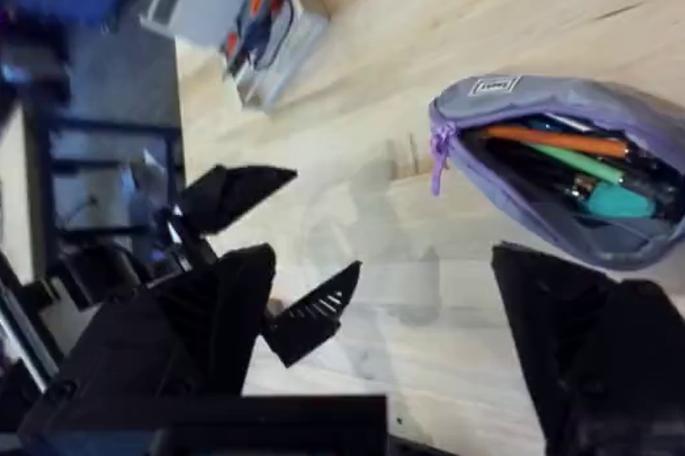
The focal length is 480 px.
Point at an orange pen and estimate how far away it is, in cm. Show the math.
Position in the image: (559, 140)
Opposite edges: (488, 128), (626, 150)
Size in the image = sqrt((626 - 488)^2 + (150 - 128)^2) = 140 px
True size ≈ 10.2 cm
Depth = focal length * true size / size in the image = 480 * 10.2 / 140 = 35.0 cm
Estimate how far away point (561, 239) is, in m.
0.31
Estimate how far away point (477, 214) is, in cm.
45.7
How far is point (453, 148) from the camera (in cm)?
36.1
